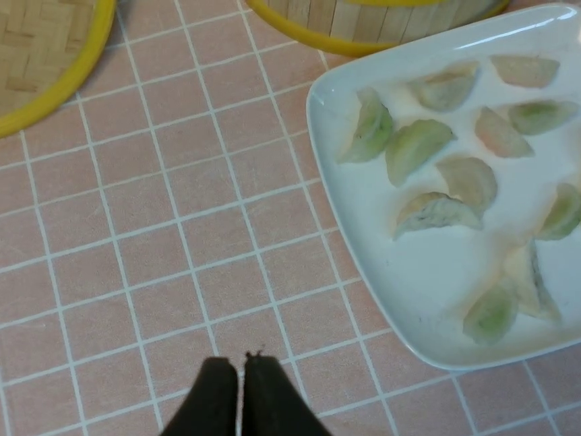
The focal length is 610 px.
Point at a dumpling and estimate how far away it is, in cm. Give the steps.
Pixel: (416, 142)
Edge pixels: (387, 168), (441, 122)
Size in pixels = √((441 - 387)² + (168 - 122)²) = 71 px
Physical size ≈ 4.8 cm
Distance from the camera = focal length × physical size / size in pixels = 610 × 4.8 / 71 = 41.2 cm
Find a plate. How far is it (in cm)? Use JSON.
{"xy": [429, 270], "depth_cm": 41.0}
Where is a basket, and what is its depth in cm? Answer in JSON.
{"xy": [350, 27], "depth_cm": 44.7}
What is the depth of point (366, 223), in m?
0.422
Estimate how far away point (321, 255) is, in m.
0.421
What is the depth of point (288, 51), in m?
0.474
